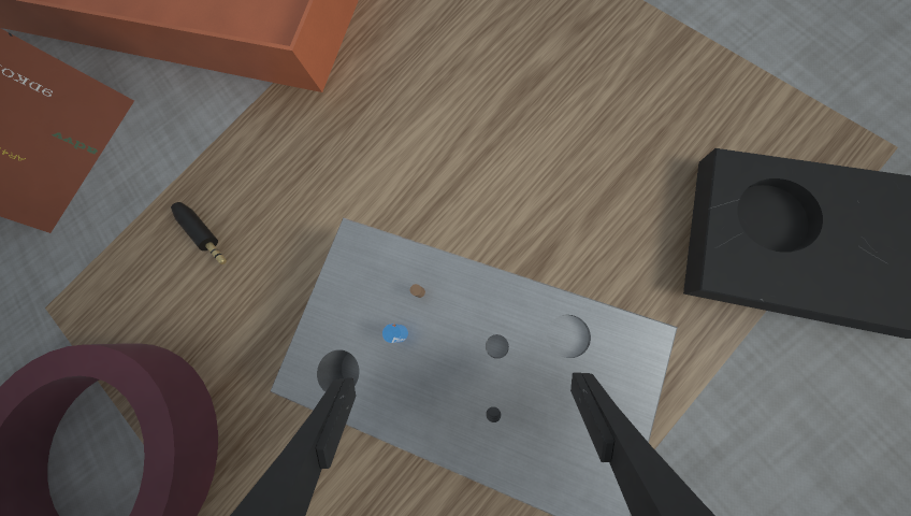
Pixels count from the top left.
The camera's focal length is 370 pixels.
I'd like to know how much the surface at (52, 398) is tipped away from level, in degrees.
90 degrees
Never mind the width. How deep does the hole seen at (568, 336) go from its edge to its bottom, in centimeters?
0.3 centimeters
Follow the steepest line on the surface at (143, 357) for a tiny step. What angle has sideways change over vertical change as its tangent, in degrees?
0 degrees
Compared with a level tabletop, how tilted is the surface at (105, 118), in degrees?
46 degrees
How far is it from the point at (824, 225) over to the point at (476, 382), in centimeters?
15.4 centimeters
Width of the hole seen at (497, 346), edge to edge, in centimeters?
0.9 centimeters
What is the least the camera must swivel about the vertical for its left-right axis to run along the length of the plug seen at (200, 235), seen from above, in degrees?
45 degrees
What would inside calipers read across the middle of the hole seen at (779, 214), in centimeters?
3.2 centimeters
